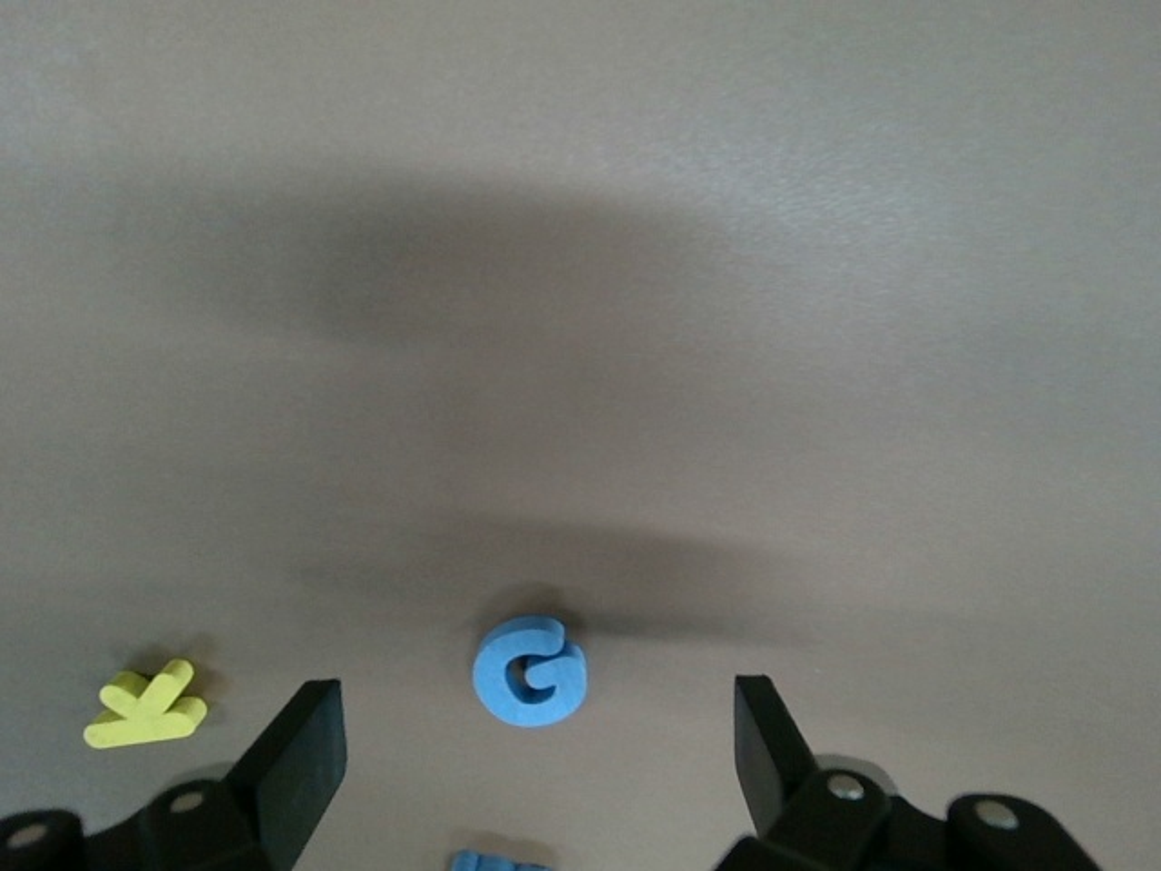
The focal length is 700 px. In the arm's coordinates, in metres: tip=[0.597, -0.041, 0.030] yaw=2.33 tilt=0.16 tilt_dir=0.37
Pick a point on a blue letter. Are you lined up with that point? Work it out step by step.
Blue letter: pixel (528, 672)
Where the gripper would land: (550, 626)
Offset right in the picture ≈ -0.006 m
Offset up in the picture ≈ -0.014 m
Picture right, in the arm's axes = (cos(yaw), sin(yaw)) = (cos(2.33), sin(2.33)) = (-0.688, 0.725)
Picture up, in the arm's axes = (-sin(yaw), cos(yaw)) = (-0.725, -0.688)
Move = offset right * picture right + offset up * picture up = -0.006 * (-0.688, 0.725) + (-0.014) * (-0.725, -0.688) = (0.014, 0.005) m
New position = tip + move = (0.597, -0.041) + (0.014, 0.005) = (0.611, -0.036) m
Distance to move = sqrt(0.014^2 + 0.005^2) = 0.015 m
Lined up (within 0.02 m)? 0.015 < 0.02, so yes
